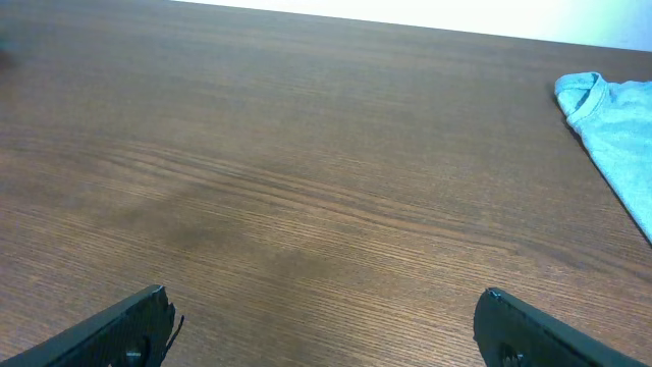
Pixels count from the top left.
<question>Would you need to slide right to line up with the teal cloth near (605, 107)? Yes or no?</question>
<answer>Yes</answer>
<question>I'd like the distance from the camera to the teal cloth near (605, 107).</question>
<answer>37.3 centimetres</answer>
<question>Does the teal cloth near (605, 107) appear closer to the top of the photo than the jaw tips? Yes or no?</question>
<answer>Yes</answer>
